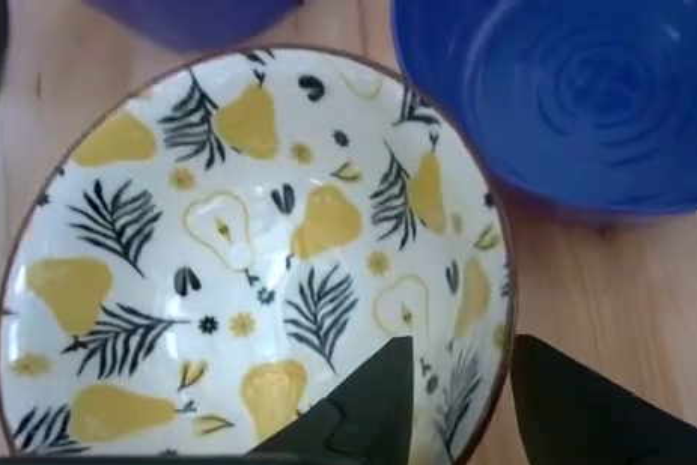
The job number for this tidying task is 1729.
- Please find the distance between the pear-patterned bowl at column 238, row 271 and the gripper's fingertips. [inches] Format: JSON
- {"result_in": 3.1}
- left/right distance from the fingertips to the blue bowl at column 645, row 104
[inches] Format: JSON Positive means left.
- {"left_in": -2.5}
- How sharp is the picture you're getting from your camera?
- It's a little soft and grainy, but the main shapes are still easy to make out.
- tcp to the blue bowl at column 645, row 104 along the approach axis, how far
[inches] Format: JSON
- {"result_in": 2.9}
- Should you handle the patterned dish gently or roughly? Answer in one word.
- Gently
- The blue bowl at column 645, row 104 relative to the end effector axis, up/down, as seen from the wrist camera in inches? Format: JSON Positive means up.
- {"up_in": 2.1}
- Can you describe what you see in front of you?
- I'm looking down at a white dish decorated with yellow pears and dark leaves, sitting on a pale wooden surface. There is a blue container to its upper right and part of another blue or purple item at the top. My dark gripper fingers show at the bottom of the view.
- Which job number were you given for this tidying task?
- Job number 1729
